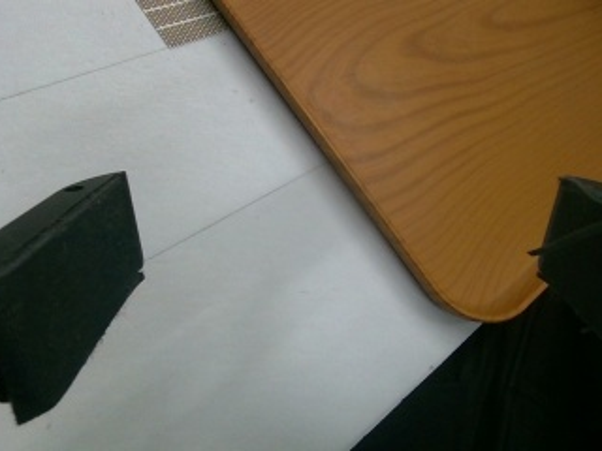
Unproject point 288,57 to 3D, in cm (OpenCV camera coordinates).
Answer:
(-0.6, -9.0, 21.7)

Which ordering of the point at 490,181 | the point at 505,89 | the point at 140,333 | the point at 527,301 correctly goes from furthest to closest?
the point at 505,89
the point at 490,181
the point at 527,301
the point at 140,333

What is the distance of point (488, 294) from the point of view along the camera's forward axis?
196 mm

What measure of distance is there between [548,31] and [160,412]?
33.6 cm

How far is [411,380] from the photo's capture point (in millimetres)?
173

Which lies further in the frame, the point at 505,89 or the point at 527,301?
the point at 505,89

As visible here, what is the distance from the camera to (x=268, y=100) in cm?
20.9

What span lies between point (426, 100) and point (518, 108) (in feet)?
0.216

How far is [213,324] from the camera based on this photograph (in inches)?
6.38

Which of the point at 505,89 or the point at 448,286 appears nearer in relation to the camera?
the point at 448,286

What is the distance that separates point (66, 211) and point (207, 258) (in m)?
0.102

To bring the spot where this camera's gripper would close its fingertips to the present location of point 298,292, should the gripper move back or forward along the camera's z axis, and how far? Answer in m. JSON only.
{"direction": "forward", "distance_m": 0.068}

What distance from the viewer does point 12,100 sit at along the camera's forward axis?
0.175m

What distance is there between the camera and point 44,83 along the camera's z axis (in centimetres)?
18.1

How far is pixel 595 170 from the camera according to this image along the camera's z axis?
0.247 metres

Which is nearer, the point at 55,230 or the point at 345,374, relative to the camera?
the point at 55,230

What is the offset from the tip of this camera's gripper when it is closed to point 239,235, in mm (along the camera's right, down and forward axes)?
(-34, 9, 71)

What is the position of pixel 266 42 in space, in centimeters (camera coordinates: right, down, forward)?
(-1.8, -9.7, 21.7)

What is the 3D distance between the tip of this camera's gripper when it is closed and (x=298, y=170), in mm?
94

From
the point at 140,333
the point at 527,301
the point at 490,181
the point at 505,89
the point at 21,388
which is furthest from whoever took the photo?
the point at 505,89

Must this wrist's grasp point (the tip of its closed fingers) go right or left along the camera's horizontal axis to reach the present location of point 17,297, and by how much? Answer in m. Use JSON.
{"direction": "left", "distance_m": 0.048}

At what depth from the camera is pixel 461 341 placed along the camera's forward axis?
0.611 ft

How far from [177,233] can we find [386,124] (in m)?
0.122

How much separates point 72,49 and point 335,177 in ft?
0.448

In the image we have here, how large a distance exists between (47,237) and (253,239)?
0.117m

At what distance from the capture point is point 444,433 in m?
0.168

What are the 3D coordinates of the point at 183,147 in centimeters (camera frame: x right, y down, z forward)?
(-5.3, -3.5, 18.7)
